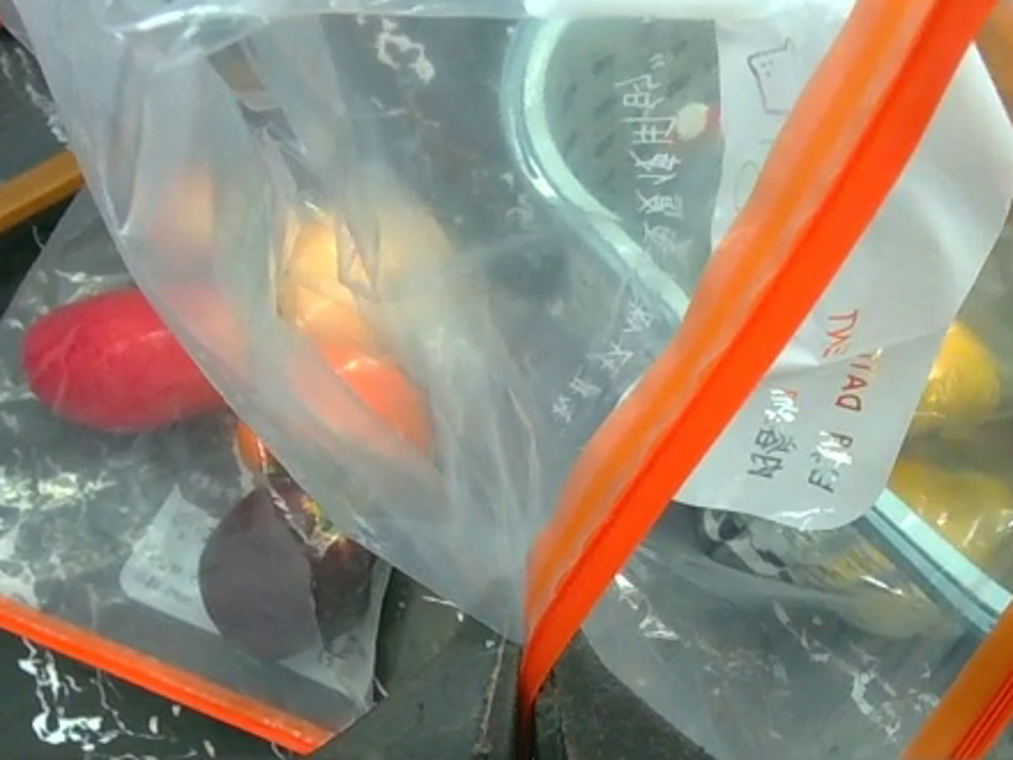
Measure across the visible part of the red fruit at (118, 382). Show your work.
Physical size ≈ 6.6 cm
Opposite edges: (62, 307), (151, 427)
Size in the image = sqrt((151 - 62)^2 + (427 - 307)^2) = 149 px
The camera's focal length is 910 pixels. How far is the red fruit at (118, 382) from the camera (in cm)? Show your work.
Depth = focal length * physical size / size in the image = 910 * 6.6 / 149 = 40.3 cm
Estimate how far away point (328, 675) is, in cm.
38.9
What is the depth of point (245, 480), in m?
0.424
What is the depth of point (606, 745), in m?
0.082
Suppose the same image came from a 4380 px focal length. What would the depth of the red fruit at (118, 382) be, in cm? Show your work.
Depth = focal length * physical size / size in the image = 4380 * 6.6 / 149 = 194.0 cm
